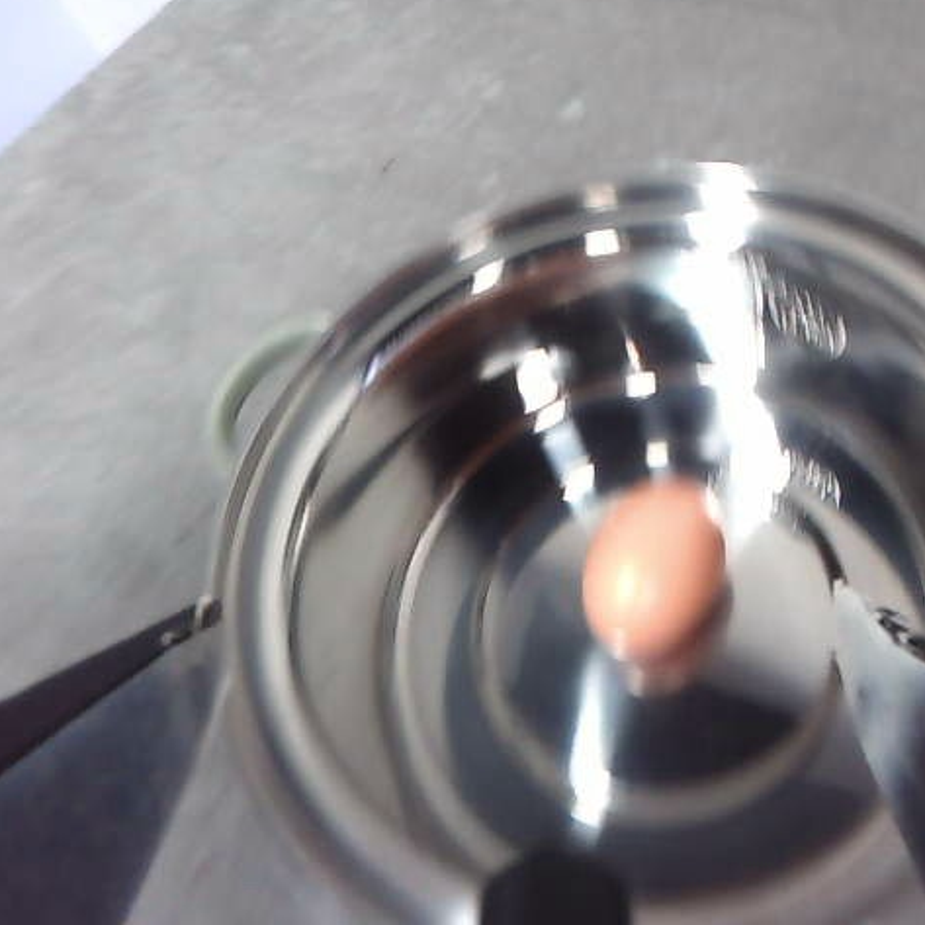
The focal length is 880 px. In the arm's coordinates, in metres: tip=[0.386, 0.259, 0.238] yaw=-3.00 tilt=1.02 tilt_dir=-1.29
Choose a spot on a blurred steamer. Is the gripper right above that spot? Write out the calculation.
Blurred steamer: at (437, 642)
Where the gripper would land: (667, 894)
Offset right in the picture: about -0.075 m
Offset up in the picture: about 0.078 m
Picture right, in the arm's axes = (cos(yaw), sin(yaw)) = (cos(-3.00), sin(-3.00)) = (-0.990, -0.141)
Picture up, in the arm's axes = (-sin(yaw), cos(yaw)) = (0.141, -0.990)
Move = offset right * picture right + offset up * picture up = -0.075 * (-0.990, -0.141) + 0.078 * (0.141, -0.990) = (0.085, -0.067) m
Target = tip + move = (0.386, 0.259) + (0.085, -0.067) = (0.471, 0.192) m
Length of the move = sqrt(0.085^2 + (-0.067)^2) = 0.108 m
Lined up (within 0.02 m)? 0.108 >= 0.02, so no
